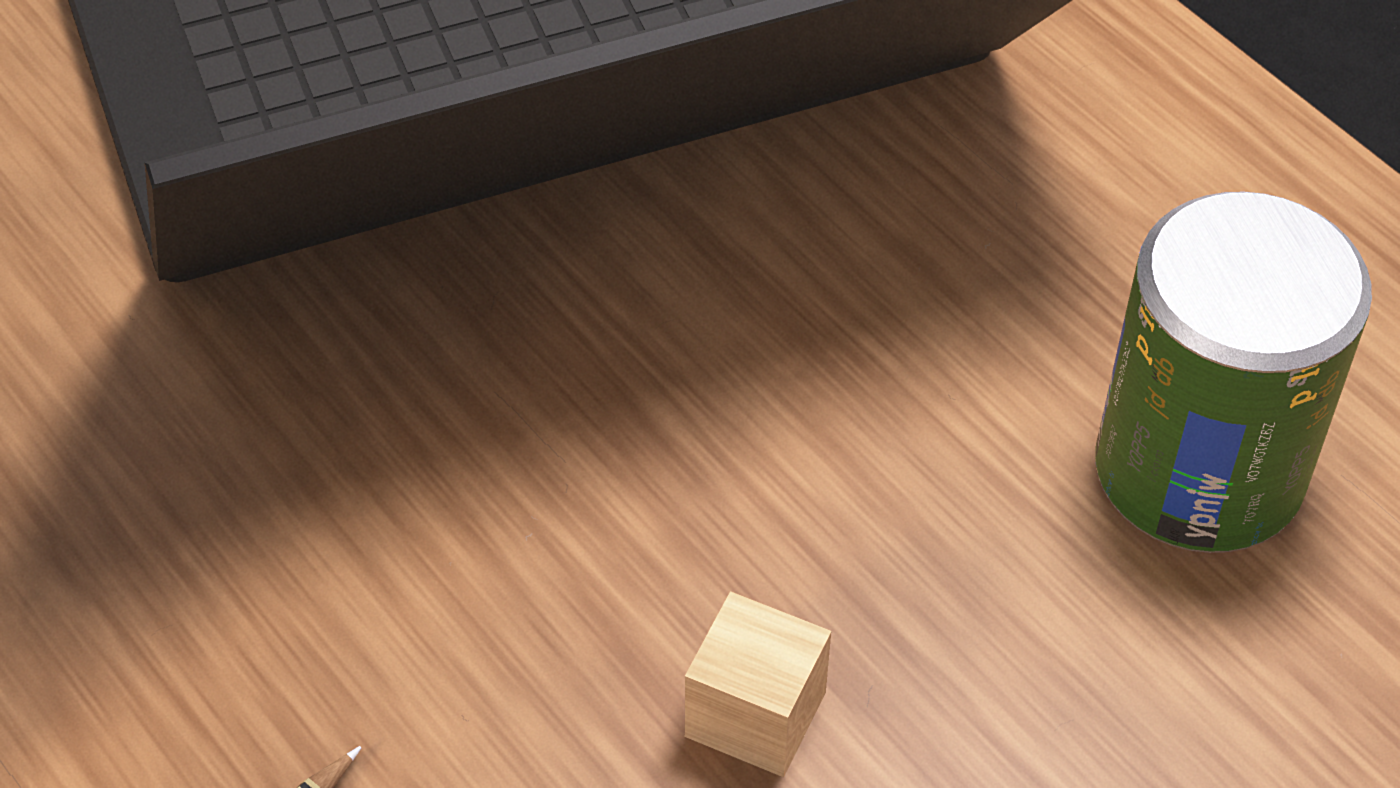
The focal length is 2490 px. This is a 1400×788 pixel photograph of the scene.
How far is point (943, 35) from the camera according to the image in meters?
0.899

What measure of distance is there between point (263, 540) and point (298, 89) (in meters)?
0.202

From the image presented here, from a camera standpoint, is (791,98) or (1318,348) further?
(791,98)

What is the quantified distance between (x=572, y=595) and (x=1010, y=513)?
155 mm

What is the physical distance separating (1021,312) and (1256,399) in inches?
6.00

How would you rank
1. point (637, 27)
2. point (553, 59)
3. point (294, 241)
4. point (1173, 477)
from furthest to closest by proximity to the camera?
point (637, 27)
point (294, 241)
point (1173, 477)
point (553, 59)

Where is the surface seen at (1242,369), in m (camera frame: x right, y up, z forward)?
(0.168, 0.008, 0.769)

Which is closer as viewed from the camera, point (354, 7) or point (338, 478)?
point (338, 478)

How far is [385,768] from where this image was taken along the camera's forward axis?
0.803 meters

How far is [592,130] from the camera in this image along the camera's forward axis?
0.867 m

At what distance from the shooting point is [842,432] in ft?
2.902

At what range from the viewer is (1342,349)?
77.4 cm

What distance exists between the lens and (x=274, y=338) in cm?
90.9

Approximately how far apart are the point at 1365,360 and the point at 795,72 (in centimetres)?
23.4

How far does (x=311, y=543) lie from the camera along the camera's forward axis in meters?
0.855

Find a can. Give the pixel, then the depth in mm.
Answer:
(1229, 369), 771 mm

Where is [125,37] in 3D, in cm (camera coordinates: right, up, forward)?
(-22.7, 14.1, 98.4)

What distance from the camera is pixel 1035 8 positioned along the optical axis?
0.902 metres
